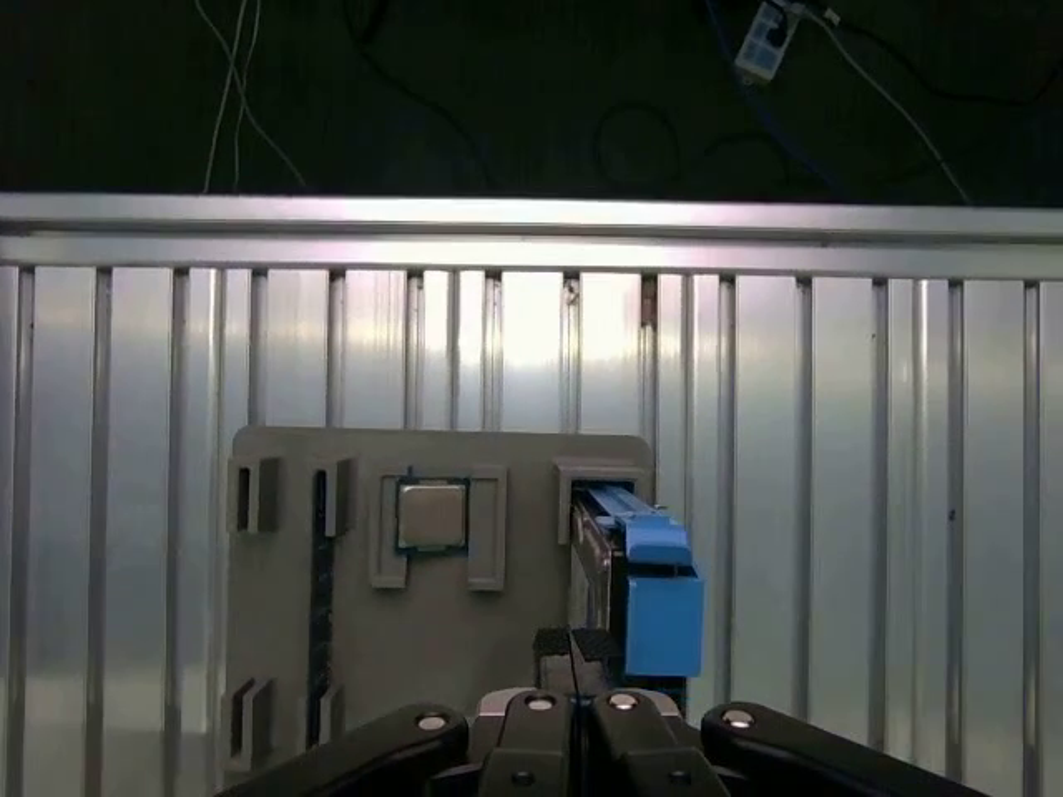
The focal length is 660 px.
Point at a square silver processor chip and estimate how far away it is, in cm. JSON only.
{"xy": [429, 505], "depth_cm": 31.6}
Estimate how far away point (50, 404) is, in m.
0.335
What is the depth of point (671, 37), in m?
1.182
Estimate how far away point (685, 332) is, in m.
0.340
